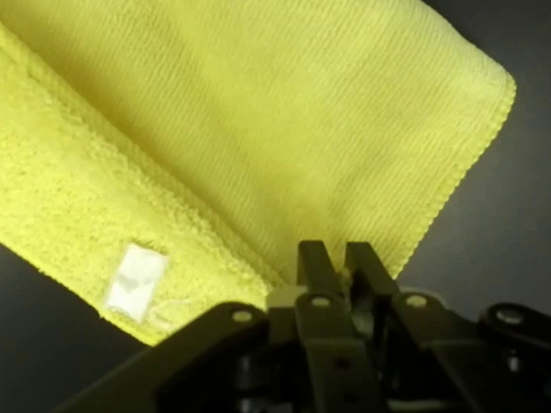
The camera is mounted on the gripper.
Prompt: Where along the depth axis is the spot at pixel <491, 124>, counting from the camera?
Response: 0.199 m

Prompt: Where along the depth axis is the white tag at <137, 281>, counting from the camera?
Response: 0.193 m

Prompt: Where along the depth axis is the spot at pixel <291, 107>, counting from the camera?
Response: 0.195 m

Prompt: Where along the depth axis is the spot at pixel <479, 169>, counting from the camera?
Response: 0.221 m

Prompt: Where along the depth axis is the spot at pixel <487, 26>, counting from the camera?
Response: 0.196 m

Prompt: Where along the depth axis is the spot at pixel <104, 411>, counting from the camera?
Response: 0.089 m

